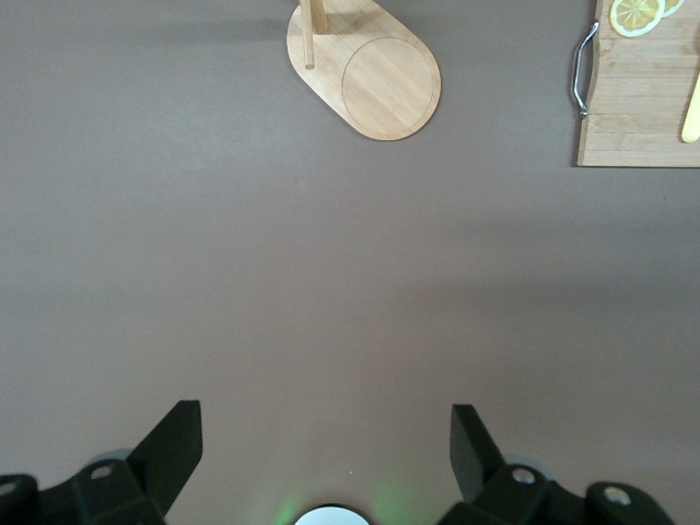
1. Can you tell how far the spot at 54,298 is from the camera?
0.629 metres
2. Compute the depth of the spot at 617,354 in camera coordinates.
0.626 metres
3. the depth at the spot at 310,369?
0.643 metres
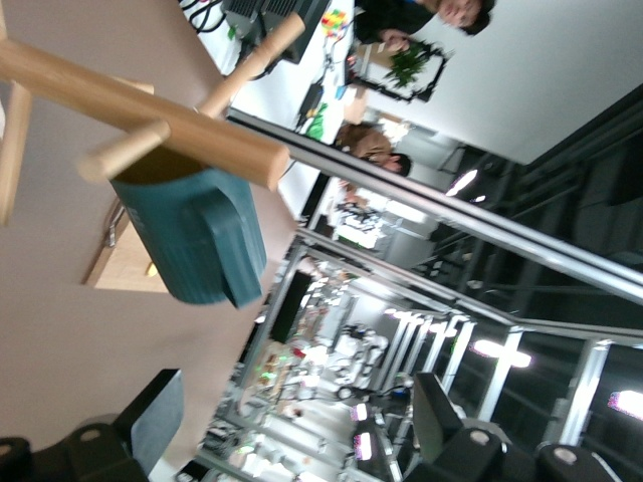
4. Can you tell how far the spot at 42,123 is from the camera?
0.391 metres
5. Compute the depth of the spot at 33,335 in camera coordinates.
0.494 metres
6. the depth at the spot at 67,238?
0.487 metres
